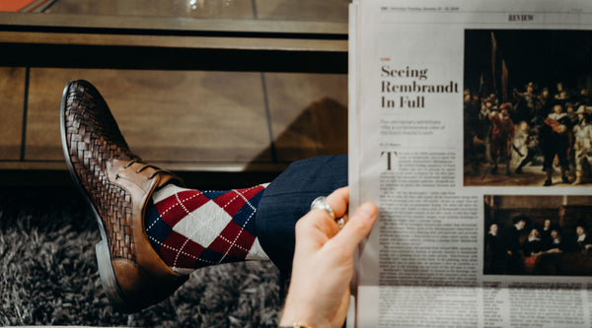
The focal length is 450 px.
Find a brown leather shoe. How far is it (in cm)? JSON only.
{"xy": [115, 199], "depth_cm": 56.4}
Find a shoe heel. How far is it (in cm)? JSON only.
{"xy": [110, 278], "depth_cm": 56.4}
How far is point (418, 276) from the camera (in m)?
0.419
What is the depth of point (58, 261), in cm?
67.1
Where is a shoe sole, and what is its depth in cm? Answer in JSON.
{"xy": [103, 245], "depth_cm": 57.3}
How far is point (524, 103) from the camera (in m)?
0.414
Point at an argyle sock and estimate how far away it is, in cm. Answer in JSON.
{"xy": [203, 227], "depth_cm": 54.3}
